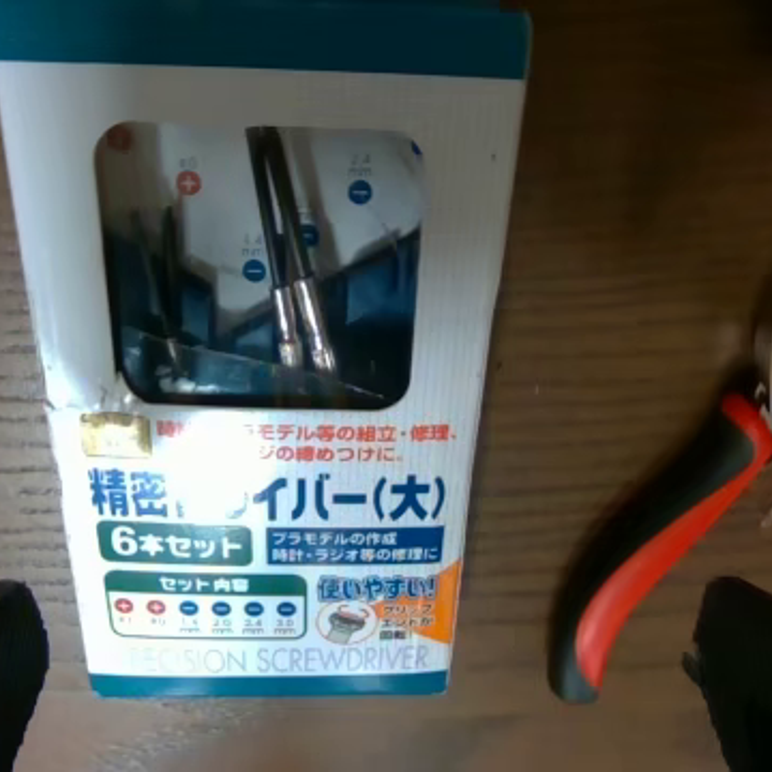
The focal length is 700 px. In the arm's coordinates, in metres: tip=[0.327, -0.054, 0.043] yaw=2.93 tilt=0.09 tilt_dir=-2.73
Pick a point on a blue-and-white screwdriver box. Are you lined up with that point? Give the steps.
Blue-and-white screwdriver box: at (264, 515)
Where the gripper would land: (342, 507)
Offset right in the picture ≈ -0.014 m
Offset up in the picture ≈ -0.002 m
Picture right, in the arm's axes = (cos(yaw), sin(yaw)) = (cos(2.93), sin(2.93)) = (-0.978, 0.210)
Picture up, in the arm's axes = (-sin(yaw), cos(yaw)) = (-0.210, -0.978)
Move = offset right × picture right + offset up × picture up = -0.014 × (-0.978, 0.210) + (-0.002) × (-0.210, -0.978) = (0.014, -0.001) m
Goal = tip + move = (0.327, -0.054) + (0.014, -0.001) = (0.341, -0.055) m
Length of the move = √(0.014² + (-0.001)²) = 0.014 m
Lined up (within 0.02 m)? 0.014 < 0.02, so yes
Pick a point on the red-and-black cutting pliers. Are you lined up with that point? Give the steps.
Red-and-black cutting pliers: at (650, 532)
Where the gripper would land: (342, 507)
Offset right in the picture ≈ 0.067 m
Offset up in the picture ≈ -0.017 m
Picture right, in the arm's axes = (cos(yaw), sin(yaw)) = (cos(2.93), sin(2.93)) = (-0.978, 0.210)
Picture up, in the arm's axes = (-sin(yaw), cos(yaw)) = (-0.210, -0.978)
Move = offset right × picture right + offset up × picture up = 0.067 × (-0.978, 0.210) + (-0.017) × (-0.210, -0.978) = (-0.062, 0.031) m
Goal = tip + move = (0.327, -0.054) + (-0.062, 0.031) = (0.265, -0.023) m
Length of the move = √((-0.062)² + 0.031²) = 0.069 m
Lined up (within 0.02 m)? 0.069 ≥ 0.02, so no
